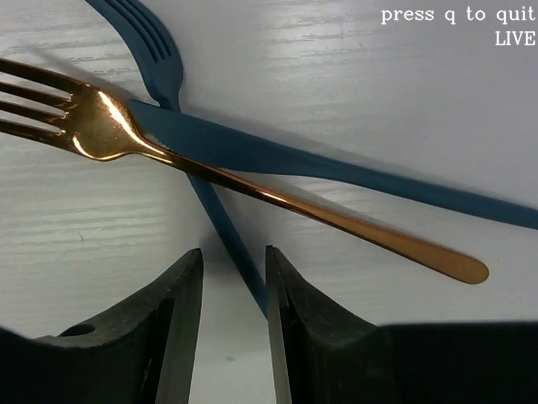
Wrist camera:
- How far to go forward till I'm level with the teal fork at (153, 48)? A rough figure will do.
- 4 cm
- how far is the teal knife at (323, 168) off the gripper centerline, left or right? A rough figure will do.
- 3 cm right
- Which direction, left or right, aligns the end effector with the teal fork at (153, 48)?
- left
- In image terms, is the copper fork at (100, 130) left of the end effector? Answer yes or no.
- yes
